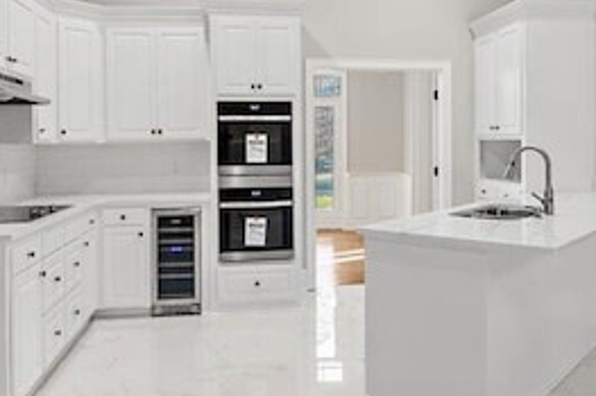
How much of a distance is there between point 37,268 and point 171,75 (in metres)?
2.18

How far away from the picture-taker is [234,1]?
475 cm

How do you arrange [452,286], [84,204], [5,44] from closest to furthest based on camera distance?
[452,286] < [5,44] < [84,204]

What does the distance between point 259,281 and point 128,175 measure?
1.46 meters

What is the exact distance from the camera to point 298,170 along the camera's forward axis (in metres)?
5.07

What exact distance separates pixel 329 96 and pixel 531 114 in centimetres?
435

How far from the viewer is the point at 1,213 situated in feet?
12.7

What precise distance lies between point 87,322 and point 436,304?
2807 millimetres

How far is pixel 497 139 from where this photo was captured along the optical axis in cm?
523

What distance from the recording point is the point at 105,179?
532 centimetres

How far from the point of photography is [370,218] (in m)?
9.08

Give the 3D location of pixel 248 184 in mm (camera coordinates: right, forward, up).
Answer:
(-387, 4993, 128)

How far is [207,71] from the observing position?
16.4 ft

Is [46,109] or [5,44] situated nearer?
[5,44]

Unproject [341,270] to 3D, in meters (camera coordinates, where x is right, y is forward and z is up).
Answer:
(0.45, 6.40, -0.71)

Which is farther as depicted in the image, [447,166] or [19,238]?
[447,166]

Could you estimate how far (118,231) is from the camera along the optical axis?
15.7 feet

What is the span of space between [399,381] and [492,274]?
72 centimetres

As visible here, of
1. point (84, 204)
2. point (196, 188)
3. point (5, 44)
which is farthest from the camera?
point (196, 188)

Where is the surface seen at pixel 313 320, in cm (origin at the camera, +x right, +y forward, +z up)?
(13, 476, -89)

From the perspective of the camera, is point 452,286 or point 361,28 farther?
point 361,28

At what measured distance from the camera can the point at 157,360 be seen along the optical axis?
3980 millimetres

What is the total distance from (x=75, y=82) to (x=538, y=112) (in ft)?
11.9
